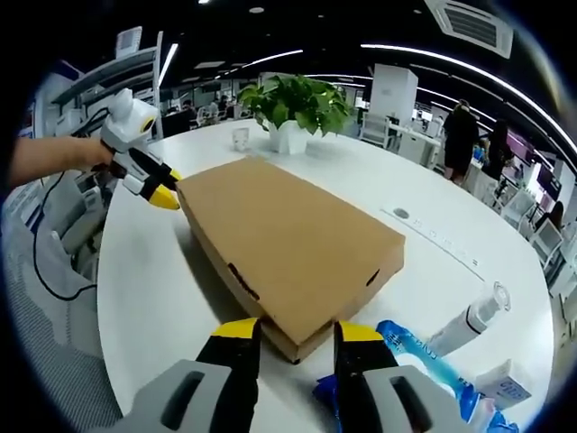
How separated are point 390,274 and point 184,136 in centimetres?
139.7

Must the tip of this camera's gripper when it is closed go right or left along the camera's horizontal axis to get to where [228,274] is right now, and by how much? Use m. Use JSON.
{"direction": "left", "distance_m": 0.064}

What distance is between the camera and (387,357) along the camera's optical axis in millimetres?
65

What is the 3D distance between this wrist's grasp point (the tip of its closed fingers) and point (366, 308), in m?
0.122

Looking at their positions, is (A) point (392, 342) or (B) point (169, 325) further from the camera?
(B) point (169, 325)

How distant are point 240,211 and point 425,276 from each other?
0.943ft

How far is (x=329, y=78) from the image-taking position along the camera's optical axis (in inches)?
181.51

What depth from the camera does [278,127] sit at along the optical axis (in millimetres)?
479

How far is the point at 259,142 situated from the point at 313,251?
2.500ft

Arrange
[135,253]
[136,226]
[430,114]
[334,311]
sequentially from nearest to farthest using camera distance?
1. [334,311]
2. [135,253]
3. [136,226]
4. [430,114]

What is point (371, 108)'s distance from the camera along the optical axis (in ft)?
13.999

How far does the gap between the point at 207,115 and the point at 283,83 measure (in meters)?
5.583

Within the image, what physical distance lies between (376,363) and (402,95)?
5.678m

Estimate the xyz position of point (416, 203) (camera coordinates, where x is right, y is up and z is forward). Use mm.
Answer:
(324, 78, 438)

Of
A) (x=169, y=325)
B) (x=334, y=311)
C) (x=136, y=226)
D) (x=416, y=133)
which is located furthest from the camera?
(x=416, y=133)

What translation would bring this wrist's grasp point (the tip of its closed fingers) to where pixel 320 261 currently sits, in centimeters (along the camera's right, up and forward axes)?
(0.6, 3.4, 0.9)

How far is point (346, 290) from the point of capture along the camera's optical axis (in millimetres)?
117

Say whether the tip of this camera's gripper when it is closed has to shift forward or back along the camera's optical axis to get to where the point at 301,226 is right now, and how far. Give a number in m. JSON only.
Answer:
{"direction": "forward", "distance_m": 0.039}

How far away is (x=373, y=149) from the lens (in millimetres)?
851

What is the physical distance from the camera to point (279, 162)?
1.855 feet

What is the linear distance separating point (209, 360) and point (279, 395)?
0.412ft

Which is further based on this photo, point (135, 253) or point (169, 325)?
point (135, 253)

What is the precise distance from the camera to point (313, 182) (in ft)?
1.533

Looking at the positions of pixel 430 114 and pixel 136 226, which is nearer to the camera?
pixel 136 226

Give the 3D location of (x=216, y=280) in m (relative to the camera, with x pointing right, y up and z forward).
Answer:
(-0.105, -0.064, 0.230)

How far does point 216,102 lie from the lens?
467.6 cm

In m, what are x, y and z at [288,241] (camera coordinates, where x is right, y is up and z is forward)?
(-0.007, -0.007, 0.152)
